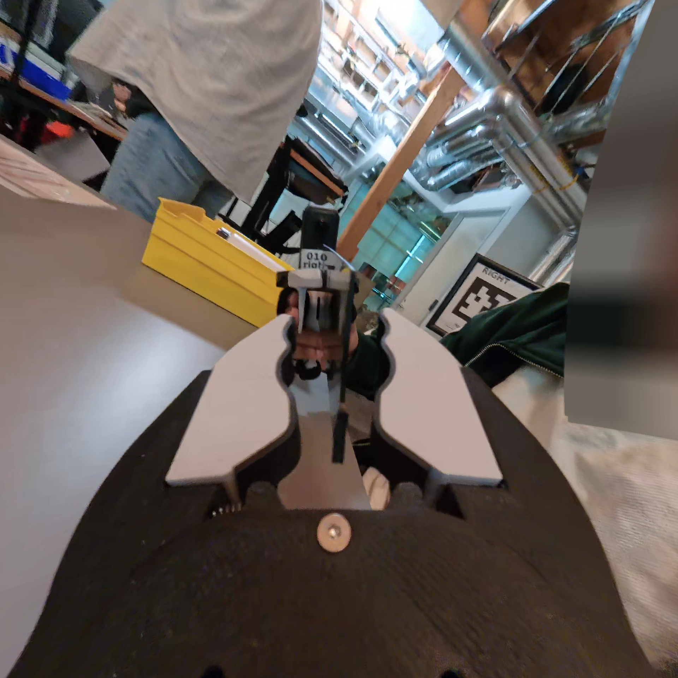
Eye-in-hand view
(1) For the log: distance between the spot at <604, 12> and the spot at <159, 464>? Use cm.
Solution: 373.4
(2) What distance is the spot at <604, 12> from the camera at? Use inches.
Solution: 82.3
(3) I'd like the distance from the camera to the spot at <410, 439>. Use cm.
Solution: 7.1
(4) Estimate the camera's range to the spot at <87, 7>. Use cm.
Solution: 412.2
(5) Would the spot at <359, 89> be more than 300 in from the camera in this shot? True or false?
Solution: false
